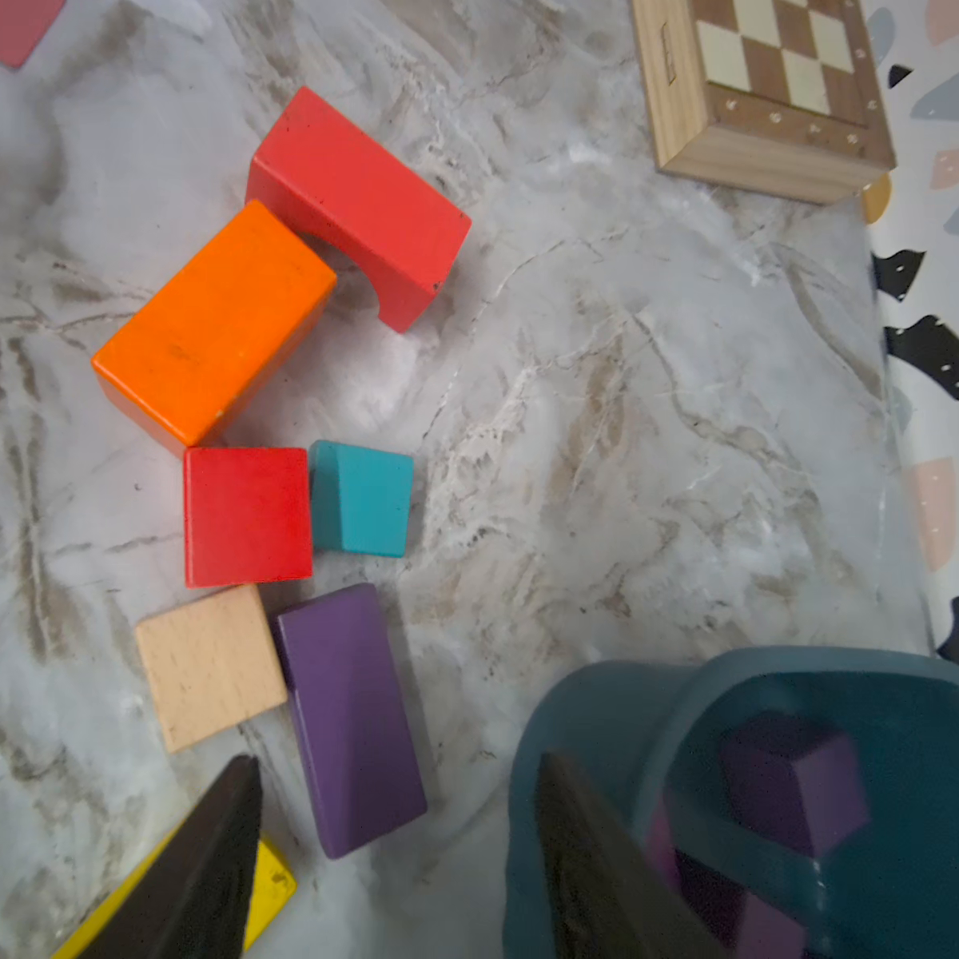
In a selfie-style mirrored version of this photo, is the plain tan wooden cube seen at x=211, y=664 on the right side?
Yes.

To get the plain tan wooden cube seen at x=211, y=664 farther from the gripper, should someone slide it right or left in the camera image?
Left.

